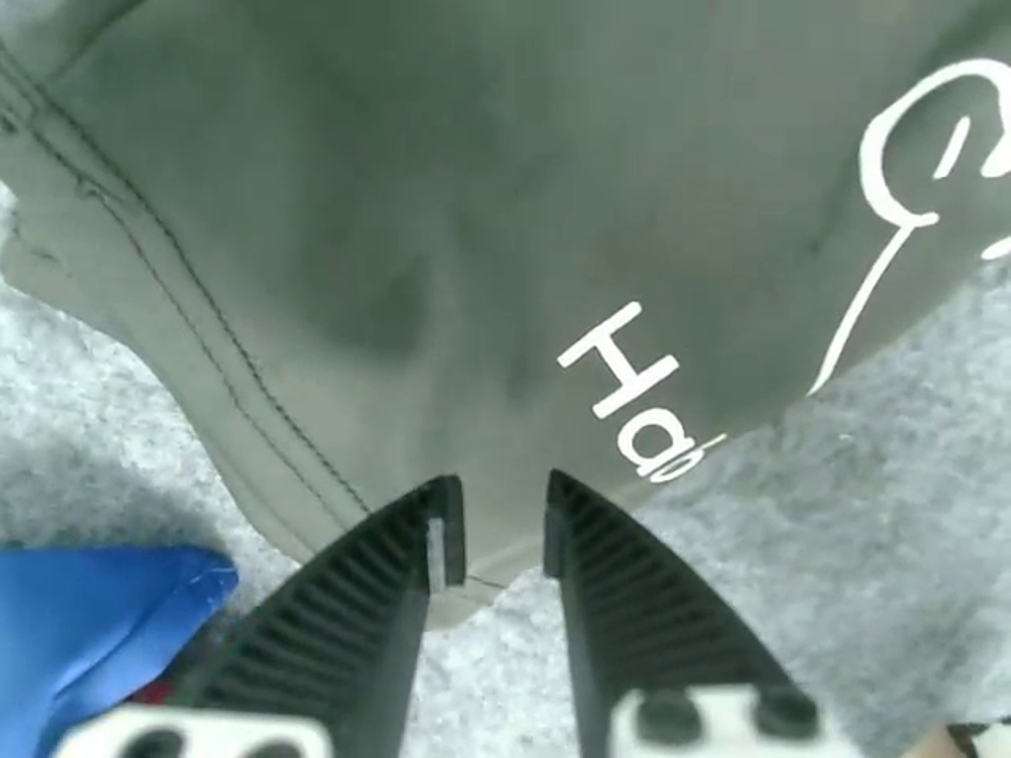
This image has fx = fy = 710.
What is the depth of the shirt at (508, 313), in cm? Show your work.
Actual size ~ 19.1 cm
Edge pixels: (68, 313), (924, 313)
Apparent size = 924 - 68 = 856 px
Distance from the camera = focal length * actual size / apparent size = 710 * 19.1 / 856 = 15.8 cm
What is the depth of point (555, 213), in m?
0.145
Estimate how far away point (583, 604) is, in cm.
9.7
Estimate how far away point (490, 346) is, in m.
0.156
